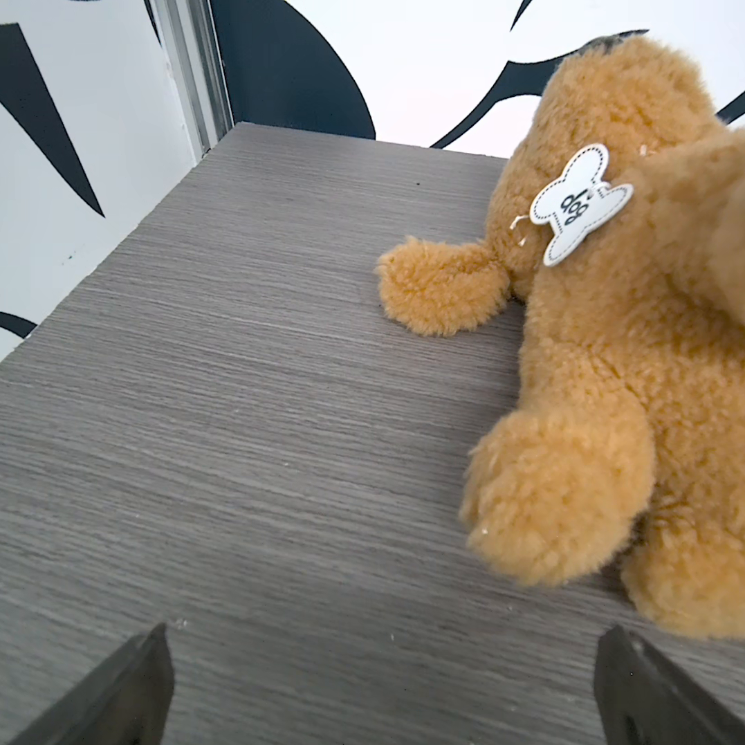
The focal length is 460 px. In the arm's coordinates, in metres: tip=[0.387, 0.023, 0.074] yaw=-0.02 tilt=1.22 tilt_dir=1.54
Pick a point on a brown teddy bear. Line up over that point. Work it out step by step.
Brown teddy bear: pixel (741, 431)
Where the gripper would land: (365, 729)
Offset right in the picture ≈ 0.105 m
Offset up in the picture ≈ 0.055 m
Picture right, in the arm's axes = (cos(yaw), sin(yaw)) = (cos(-0.02), sin(-0.02)) = (1.000, -0.020)
Picture up, in the arm's axes = (-sin(yaw), cos(yaw)) = (0.020, 1.000)
Move = offset right · picture right + offset up · picture up = 0.105 · (1.000, -0.020) + 0.055 · (0.020, 1.000) = (0.106, 0.053) m
Target = tip + move = (0.387, 0.023) + (0.106, 0.053) = (0.493, 0.076) m
Length of the move = √(0.106² + 0.053²) = 0.119 m
Lined up before moving (within 0.02 m)? 0.119 ≥ 0.02, so no
